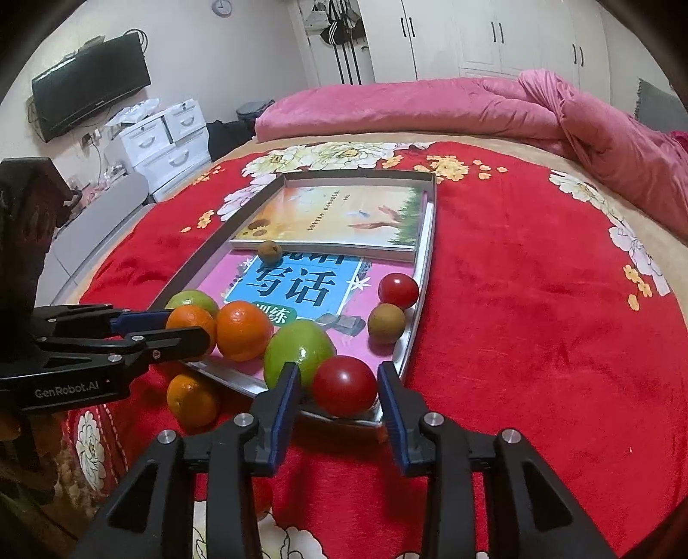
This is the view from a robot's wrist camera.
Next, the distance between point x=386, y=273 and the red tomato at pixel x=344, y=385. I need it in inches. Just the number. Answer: 5.4
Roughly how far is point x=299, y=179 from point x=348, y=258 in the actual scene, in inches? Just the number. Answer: 7.8
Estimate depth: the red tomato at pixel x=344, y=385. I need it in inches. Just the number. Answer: 4.1
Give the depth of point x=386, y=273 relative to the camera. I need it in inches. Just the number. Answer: 8.7
